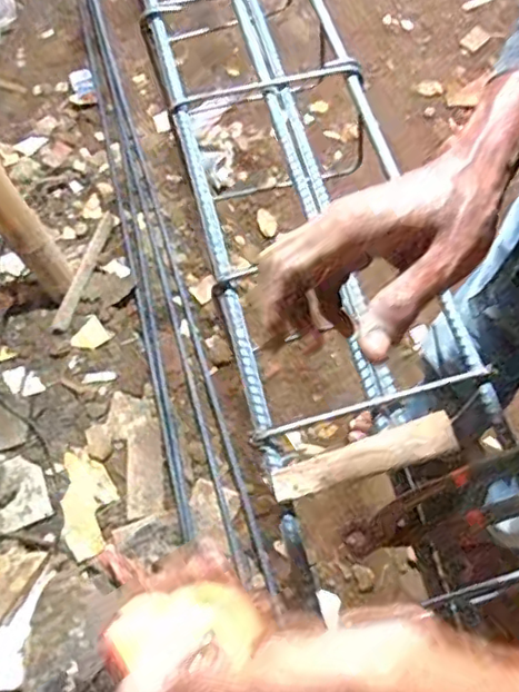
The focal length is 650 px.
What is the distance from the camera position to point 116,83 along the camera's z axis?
1685mm

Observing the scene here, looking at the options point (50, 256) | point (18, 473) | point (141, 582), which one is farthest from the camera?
point (50, 256)

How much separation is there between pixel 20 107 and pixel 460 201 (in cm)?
161.2

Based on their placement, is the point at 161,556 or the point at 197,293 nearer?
the point at 161,556

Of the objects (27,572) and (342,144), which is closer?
(27,572)

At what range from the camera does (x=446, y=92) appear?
158.0 centimetres

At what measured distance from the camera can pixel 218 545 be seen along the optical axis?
4.183 ft

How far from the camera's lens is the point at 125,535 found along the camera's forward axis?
4.200 feet

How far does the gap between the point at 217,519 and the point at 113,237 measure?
0.694m

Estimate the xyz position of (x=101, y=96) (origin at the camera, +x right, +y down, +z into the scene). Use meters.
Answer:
(-0.405, -0.642, 1.685)

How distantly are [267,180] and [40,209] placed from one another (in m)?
0.552

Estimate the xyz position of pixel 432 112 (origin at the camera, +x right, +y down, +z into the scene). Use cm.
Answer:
(42.4, -56.9, 156.4)

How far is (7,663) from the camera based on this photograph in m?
1.155

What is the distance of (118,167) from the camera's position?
160.7cm

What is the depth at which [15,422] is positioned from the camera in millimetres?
1414

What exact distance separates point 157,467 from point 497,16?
4.538 ft

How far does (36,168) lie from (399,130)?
2.930 feet

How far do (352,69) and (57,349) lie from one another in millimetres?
1004

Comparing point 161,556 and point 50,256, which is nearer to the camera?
point 161,556

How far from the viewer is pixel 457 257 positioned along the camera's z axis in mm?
355

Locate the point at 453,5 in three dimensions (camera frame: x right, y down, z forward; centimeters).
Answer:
(50.6, -88.5, 165.3)

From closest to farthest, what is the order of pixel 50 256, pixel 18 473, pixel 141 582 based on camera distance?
pixel 141 582
pixel 18 473
pixel 50 256

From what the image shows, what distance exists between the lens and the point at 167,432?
137.3 centimetres
